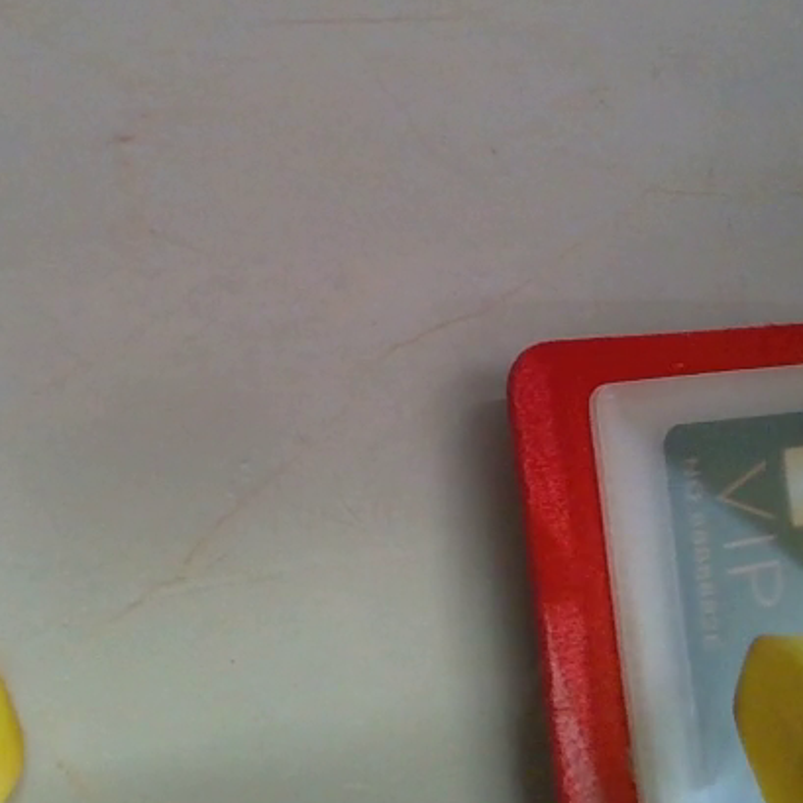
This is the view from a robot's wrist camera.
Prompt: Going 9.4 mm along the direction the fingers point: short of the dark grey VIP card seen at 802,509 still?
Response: yes

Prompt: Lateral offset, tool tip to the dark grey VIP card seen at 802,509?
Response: 63 mm to the right, approximately.

